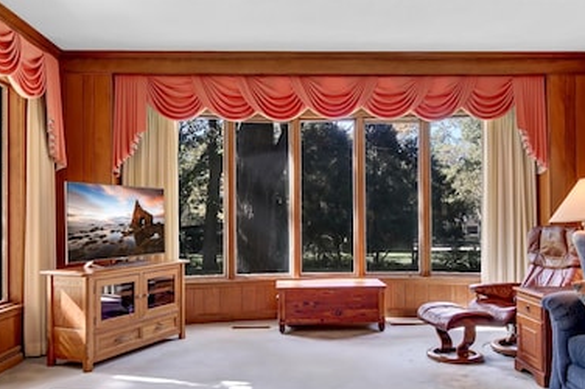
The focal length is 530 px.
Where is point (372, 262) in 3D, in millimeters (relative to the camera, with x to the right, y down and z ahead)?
(928, 788, 6101)

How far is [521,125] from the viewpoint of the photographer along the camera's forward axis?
541 cm

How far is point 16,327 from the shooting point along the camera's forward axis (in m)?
4.40

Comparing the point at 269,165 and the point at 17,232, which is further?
the point at 269,165

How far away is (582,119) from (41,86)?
5.17 metres

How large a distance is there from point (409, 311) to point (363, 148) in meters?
1.92

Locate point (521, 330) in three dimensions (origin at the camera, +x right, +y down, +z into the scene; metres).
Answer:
(1.72, 1.02, 3.89)

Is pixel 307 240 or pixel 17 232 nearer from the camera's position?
pixel 17 232

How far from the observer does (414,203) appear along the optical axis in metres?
6.10

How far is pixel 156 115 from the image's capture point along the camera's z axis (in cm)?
564

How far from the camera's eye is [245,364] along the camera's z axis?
4.12 m

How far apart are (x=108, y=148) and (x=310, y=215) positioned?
7.45 feet

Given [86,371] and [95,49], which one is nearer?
[86,371]

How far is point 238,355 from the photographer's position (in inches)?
174

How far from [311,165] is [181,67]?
1.77 m

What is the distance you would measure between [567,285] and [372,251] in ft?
7.52

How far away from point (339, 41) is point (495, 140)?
205cm

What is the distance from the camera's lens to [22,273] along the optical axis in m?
4.53

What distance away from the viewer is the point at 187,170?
5964 millimetres

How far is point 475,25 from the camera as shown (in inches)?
181

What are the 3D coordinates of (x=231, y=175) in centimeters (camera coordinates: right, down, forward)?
(-69, -21, 601)
